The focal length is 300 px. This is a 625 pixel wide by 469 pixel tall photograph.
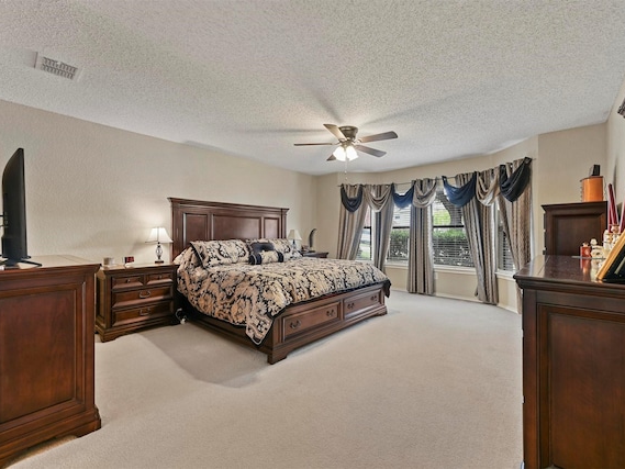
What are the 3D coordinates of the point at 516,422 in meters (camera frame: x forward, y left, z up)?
(1.91, -1.35, -1.24)

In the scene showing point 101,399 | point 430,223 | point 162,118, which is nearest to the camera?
point 101,399

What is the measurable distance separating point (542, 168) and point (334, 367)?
3.85 meters

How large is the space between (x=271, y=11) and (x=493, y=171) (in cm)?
436

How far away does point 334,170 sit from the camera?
6402 mm

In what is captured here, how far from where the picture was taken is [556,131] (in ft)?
12.6

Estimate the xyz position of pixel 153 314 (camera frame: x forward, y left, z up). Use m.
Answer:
(3.87, 2.05, -1.03)

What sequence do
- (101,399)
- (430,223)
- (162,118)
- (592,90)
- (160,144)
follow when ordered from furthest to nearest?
(430,223)
(160,144)
(162,118)
(592,90)
(101,399)

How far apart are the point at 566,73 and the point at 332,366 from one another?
10.7 feet

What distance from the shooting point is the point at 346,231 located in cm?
649

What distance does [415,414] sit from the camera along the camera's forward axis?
2.02m

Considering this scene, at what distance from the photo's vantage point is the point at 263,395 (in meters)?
2.28

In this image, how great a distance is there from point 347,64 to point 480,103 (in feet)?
5.35

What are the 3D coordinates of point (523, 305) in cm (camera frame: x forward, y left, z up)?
(129, -94, -32)

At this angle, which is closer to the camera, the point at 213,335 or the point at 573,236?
the point at 573,236

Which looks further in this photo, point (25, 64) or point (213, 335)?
point (213, 335)

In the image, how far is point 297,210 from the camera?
6540mm

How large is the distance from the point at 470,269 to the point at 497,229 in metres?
0.85

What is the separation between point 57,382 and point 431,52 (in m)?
3.32

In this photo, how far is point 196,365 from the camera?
2803 millimetres

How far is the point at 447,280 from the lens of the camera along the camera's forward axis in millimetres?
5567

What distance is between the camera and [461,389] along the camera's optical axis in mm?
2325

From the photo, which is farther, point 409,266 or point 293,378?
point 409,266
